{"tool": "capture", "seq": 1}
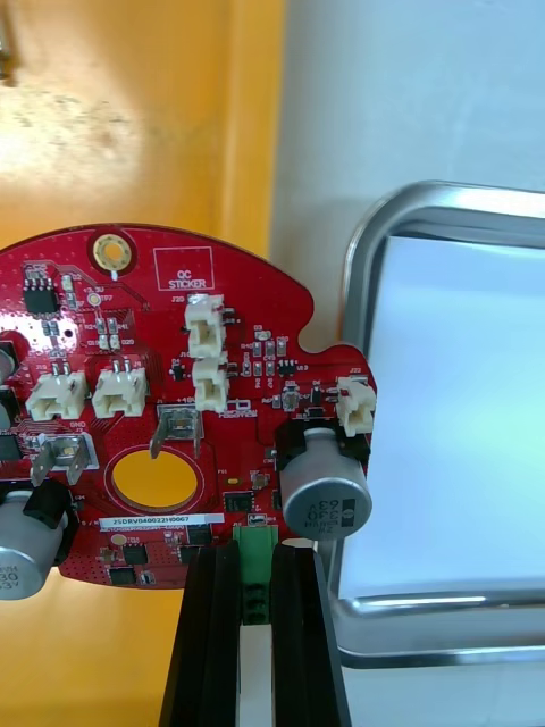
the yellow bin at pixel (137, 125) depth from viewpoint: 19.8 centimetres
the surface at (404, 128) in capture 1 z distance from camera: 21.2 centimetres
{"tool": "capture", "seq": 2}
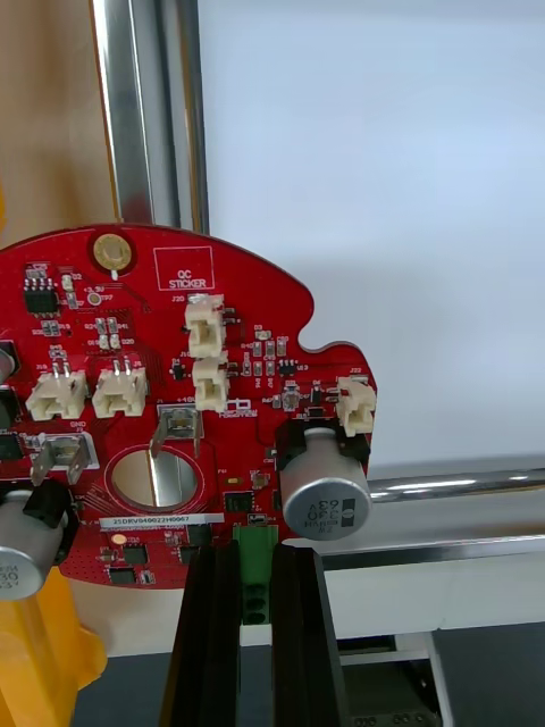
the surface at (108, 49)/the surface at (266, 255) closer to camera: the surface at (108, 49)
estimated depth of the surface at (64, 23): 14.0 centimetres
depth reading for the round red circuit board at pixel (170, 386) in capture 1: 10.2 centimetres
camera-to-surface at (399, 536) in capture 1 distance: 26.4 centimetres
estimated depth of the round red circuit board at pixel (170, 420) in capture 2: 10.5 centimetres
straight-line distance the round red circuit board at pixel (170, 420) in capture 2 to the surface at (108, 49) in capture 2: 9.9 centimetres
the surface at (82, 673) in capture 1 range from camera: 26.4 centimetres
